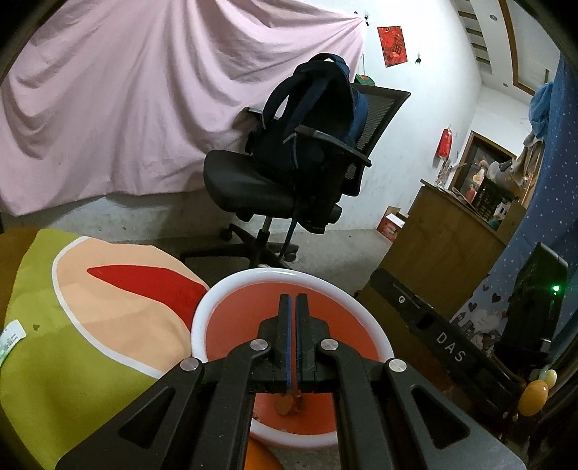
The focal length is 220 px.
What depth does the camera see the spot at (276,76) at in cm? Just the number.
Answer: 81.1
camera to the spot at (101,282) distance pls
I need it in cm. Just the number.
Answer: 16.2
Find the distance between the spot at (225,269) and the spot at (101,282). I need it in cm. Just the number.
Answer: 86.5
